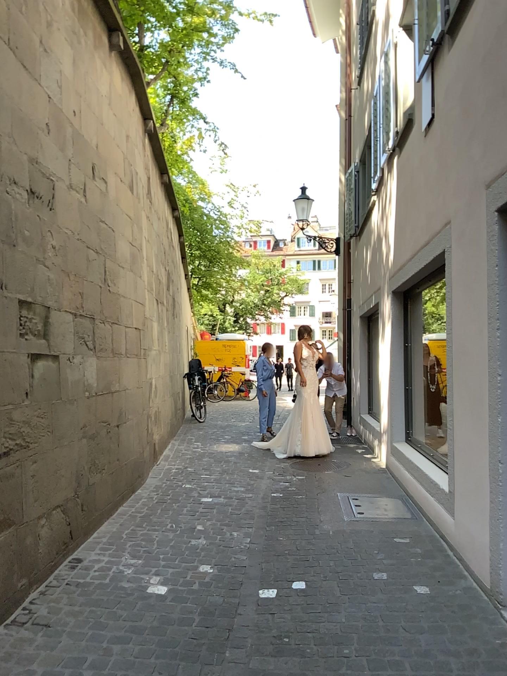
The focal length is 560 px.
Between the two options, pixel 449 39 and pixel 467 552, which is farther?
pixel 449 39

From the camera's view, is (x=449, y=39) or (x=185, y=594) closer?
(x=185, y=594)

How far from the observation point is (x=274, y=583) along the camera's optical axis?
10.9 ft

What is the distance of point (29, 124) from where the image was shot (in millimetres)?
3387

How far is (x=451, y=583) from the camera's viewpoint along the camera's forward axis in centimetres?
320

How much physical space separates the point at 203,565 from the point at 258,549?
0.46 m

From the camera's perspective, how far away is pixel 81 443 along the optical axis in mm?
4051

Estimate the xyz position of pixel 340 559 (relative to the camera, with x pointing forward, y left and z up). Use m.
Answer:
(3.62, -0.55, -1.44)

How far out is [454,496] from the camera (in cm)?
358

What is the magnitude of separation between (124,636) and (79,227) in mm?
2803

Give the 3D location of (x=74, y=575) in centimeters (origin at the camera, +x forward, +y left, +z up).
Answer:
(335, 108, -143)

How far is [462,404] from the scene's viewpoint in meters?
3.48

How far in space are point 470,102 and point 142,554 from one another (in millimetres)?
3487

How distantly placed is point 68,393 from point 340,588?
214 centimetres

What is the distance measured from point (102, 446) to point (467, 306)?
9.74 feet

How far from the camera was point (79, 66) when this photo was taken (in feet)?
14.7

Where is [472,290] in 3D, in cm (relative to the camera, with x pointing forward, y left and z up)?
(314, -122, 25)

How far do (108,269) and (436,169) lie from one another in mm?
2798

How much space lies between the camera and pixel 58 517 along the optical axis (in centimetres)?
355

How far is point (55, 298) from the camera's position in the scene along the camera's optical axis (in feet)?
12.1
